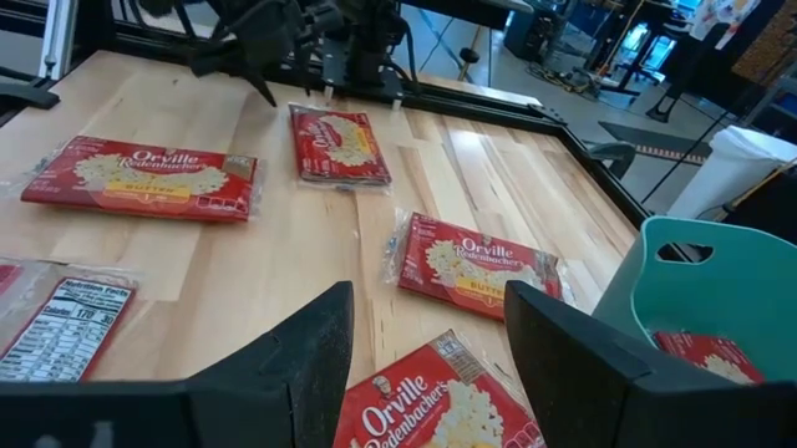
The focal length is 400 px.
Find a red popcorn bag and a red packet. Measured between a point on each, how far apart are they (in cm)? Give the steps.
Red popcorn bag: at (106, 174), depth ≈ 33.5 cm
Red packet: at (712, 352), depth ≈ 33.2 cm
Gap across the image ≈ 52.8 cm
Depth gap = 33.5 - 33.2 = 0.3 cm
Straight-line distance = √(gap across the image² + depth gap²) = √(52.8² + 0.3²) = 52.8 cm
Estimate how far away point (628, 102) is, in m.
4.445
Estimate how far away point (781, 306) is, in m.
0.339
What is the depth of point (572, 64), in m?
4.616
